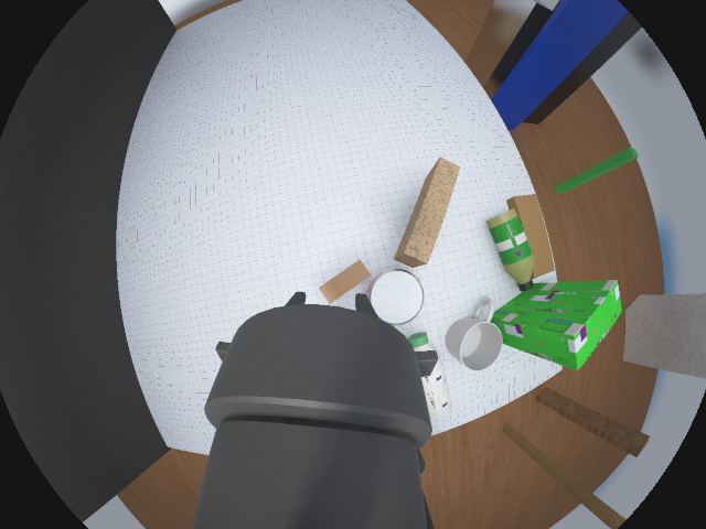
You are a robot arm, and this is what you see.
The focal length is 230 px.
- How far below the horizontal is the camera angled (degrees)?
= 85
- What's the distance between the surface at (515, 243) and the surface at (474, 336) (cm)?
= 18
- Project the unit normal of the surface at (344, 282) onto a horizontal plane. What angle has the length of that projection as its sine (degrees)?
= 0
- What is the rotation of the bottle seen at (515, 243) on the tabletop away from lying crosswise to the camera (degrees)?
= 67
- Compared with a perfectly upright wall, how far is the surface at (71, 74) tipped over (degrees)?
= 0
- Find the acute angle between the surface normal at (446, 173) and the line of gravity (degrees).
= 0
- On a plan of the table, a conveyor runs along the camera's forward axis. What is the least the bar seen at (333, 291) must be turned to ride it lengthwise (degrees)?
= 52
